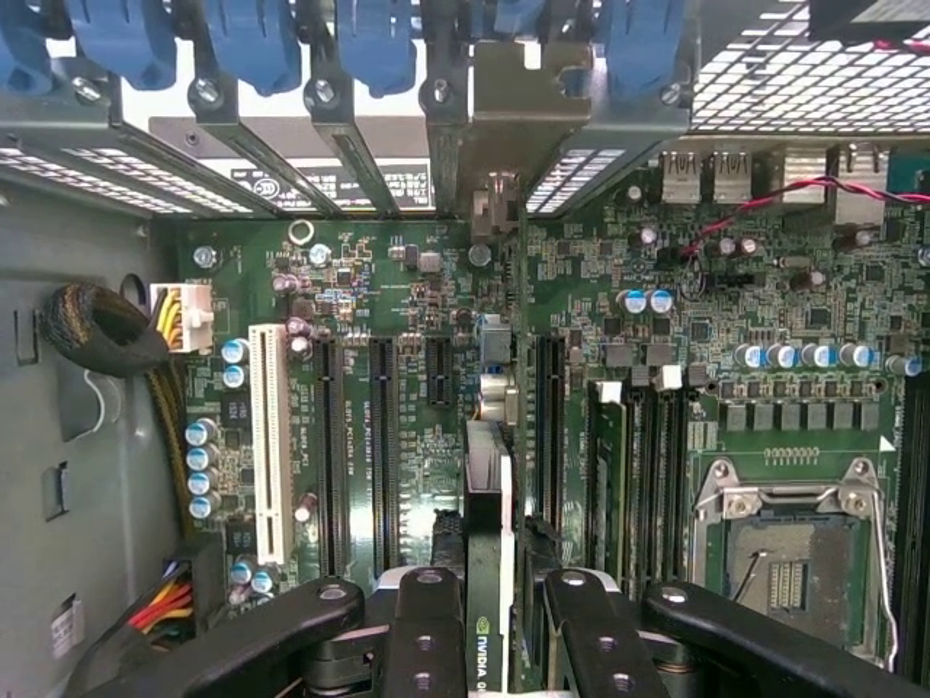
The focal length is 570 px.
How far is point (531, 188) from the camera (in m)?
0.153
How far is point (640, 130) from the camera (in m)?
0.103
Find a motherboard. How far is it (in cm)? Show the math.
Location: (695, 413)
Edge pixels: (188, 367), (903, 428)
Apparent size = √((903 - 188)² + (428 - 367)²) = 718 px
Physical size ≈ 27.5 cm
Depth = focal length · physical size / apparent size = 570 · 27.5 / 718 = 21.8 cm
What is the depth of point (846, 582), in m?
0.224
